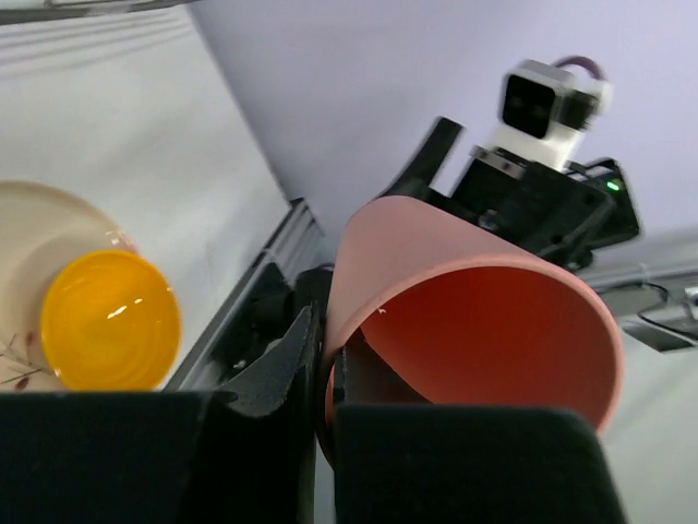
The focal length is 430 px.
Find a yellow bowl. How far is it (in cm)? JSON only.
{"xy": [110, 311], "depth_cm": 37.5}
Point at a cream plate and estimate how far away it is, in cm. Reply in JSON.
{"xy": [49, 226], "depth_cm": 36.5}
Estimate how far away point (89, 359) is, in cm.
35.3
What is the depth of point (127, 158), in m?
0.46
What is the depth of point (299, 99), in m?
0.70
